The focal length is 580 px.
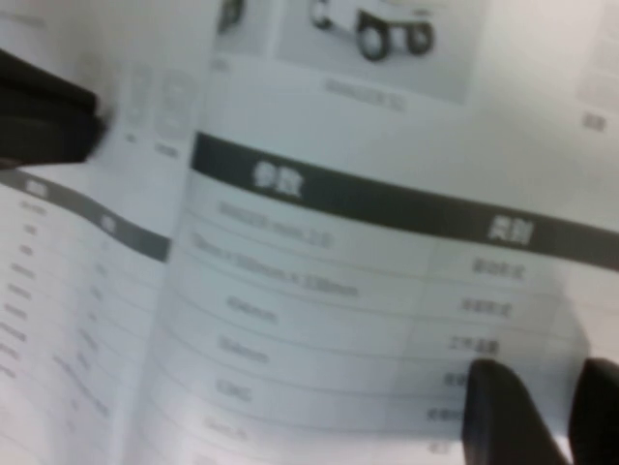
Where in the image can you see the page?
(338, 271)

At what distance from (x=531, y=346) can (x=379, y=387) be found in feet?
0.109

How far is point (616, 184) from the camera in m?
0.116

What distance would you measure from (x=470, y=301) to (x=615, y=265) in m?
0.030

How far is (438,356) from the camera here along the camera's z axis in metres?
0.120

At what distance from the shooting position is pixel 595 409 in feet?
0.359

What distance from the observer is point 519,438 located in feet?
0.286

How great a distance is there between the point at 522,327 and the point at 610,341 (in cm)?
2.0

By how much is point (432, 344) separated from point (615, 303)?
0.039 meters

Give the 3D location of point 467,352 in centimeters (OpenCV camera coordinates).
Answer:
(3.3, 2.2, 12.0)

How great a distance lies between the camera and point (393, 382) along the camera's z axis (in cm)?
12.1

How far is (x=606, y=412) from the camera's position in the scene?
105mm

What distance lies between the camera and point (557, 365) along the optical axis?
0.126 meters

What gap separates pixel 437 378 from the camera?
121 millimetres

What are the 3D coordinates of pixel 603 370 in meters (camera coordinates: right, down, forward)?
(0.054, 0.023, 0.108)
